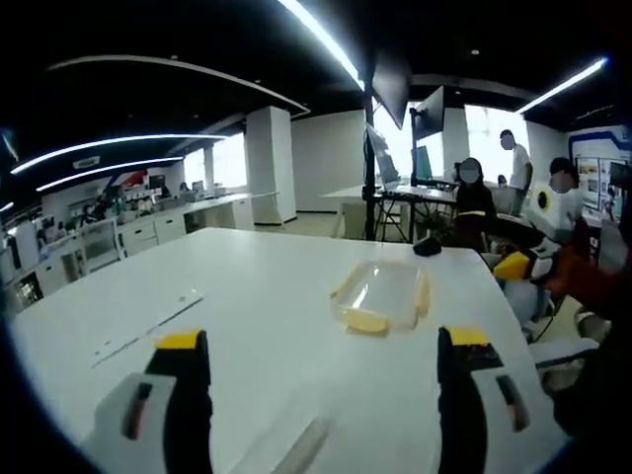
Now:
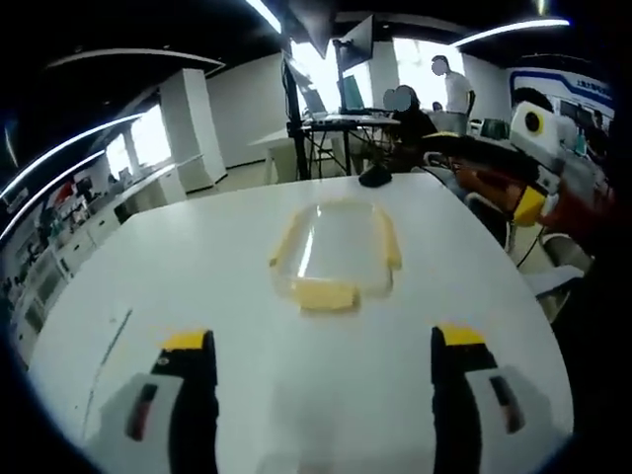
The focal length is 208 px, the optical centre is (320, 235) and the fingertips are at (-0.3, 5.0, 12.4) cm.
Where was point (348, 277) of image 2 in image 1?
[384, 313]
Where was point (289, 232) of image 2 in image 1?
[349, 277]
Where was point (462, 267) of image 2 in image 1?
[473, 322]
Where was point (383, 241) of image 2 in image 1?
[418, 293]
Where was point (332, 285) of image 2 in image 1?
[371, 315]
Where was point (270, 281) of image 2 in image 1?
[328, 307]
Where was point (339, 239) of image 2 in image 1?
[386, 289]
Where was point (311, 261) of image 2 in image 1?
[364, 300]
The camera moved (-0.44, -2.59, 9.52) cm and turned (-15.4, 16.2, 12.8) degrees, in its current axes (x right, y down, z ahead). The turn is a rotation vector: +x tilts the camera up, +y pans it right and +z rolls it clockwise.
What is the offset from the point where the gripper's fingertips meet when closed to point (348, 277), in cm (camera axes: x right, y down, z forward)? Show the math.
Match in image 1: (384, 313)
Lens distortion: too large to triangulate
Depth by eye ≈ 23.2 cm
Right of the camera = (x − centre x) × depth / focal length = (348 − 320) × 23.2 / 208 = 3.1 cm
Down from the camera = (y − centre y) × depth / focal length = (277 − 235) × 23.2 / 208 = 4.7 cm
Offset = (right, down, depth) − fingertips = (3.1, 4.7, 23.2) − (-0.3, 5.0, 12.4) = (3.4, -0.3, 10.8) cm
Between the fingers? no
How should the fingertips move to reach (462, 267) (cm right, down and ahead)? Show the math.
Match in image 1: (473, 322)
Lens distortion: too large to triangulate
Depth by eye ≈ 21.3 cm
Right of the camera ≈ 17.7 cm
Down from the camera ≈ 3.9 cm
Offset = (right, down, depth) − fingertips = (17.7, 3.9, 21.3) − (-0.3, 5.0, 12.4) = (18.0, -1.1, 8.9) cm
Between the fingers? no
